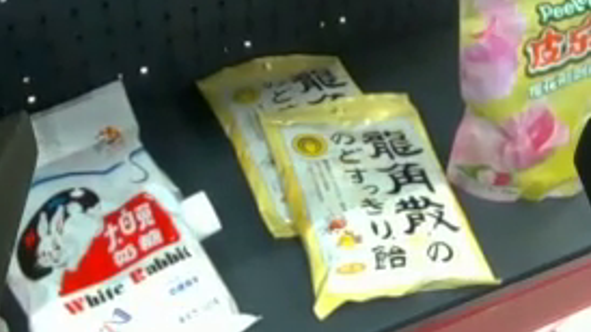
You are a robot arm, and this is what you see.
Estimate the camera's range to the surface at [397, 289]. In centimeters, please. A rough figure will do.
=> 48 cm
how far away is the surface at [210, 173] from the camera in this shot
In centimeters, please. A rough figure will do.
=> 56 cm
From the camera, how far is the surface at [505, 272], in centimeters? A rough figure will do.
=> 52 cm
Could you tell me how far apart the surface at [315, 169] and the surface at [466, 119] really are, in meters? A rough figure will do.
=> 0.12 m
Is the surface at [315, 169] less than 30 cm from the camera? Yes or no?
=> no
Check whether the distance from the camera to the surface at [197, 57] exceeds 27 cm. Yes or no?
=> yes
